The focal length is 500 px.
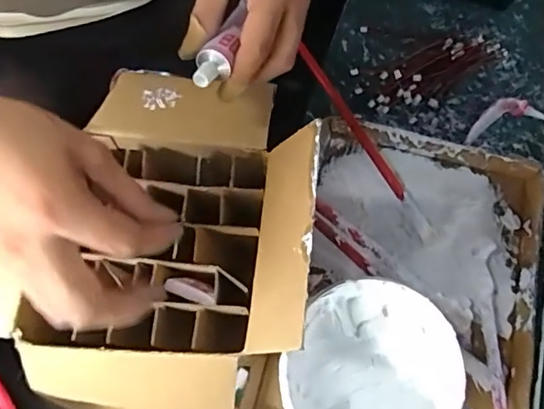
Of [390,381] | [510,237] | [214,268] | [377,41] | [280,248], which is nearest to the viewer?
[280,248]

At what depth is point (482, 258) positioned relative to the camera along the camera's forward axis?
0.474m

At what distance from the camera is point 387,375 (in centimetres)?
40.8

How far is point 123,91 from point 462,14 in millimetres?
445

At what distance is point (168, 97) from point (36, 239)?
186mm

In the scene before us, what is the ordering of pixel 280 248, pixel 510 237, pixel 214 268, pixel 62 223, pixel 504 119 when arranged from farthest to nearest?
pixel 504 119, pixel 510 237, pixel 214 268, pixel 280 248, pixel 62 223

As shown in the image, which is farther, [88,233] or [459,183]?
[459,183]

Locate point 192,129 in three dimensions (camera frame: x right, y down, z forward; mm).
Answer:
(-63, -61, 409)

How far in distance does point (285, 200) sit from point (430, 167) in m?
0.256

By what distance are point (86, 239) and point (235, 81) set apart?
138 mm

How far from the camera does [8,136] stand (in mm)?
270

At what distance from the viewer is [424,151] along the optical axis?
1.718 feet

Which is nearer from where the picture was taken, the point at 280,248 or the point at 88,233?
the point at 88,233

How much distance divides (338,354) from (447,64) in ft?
1.183

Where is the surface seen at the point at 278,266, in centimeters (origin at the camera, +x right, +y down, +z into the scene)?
(0.5, 3.7, 31.5)

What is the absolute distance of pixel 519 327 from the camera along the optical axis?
1.505 feet

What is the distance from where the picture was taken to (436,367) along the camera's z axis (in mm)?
365

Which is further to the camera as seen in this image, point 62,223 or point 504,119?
point 504,119

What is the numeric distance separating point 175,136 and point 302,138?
0.402 feet

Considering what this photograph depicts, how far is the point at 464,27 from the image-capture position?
60.2cm

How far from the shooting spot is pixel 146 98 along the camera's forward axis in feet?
1.363

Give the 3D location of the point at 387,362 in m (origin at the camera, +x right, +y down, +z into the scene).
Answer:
(0.094, 0.127, 0.409)

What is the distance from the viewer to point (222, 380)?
0.347m
